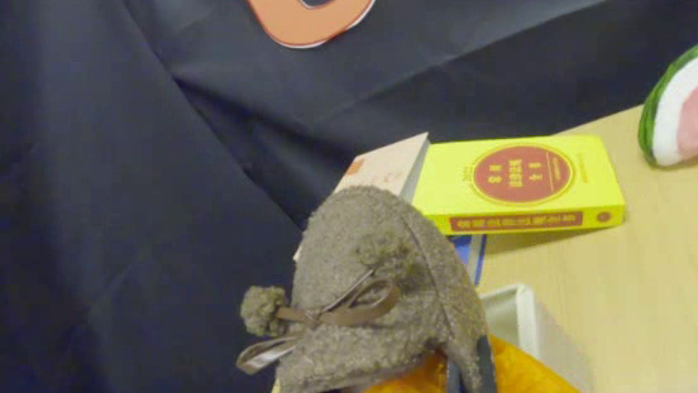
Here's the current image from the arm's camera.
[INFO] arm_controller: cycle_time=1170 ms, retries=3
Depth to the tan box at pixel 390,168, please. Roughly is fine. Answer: 26 in
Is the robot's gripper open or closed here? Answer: The gripper can't be clearly seen, so there's no telling whether it is open or closed.
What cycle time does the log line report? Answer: 1170 ms
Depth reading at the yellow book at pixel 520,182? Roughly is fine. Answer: 19 in
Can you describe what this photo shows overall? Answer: A fuzzy brown hat with pom-poms and a ribbon bow is in the foreground, with something orange beneath it. Behind it, a thick yellow book with a red emblem lies on a light wooden surface, near a pale box or book and a watermelon-like plush. Dark cloth fills the background.
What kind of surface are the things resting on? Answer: They are on a light wooden tabletop with dark cloth behind it.
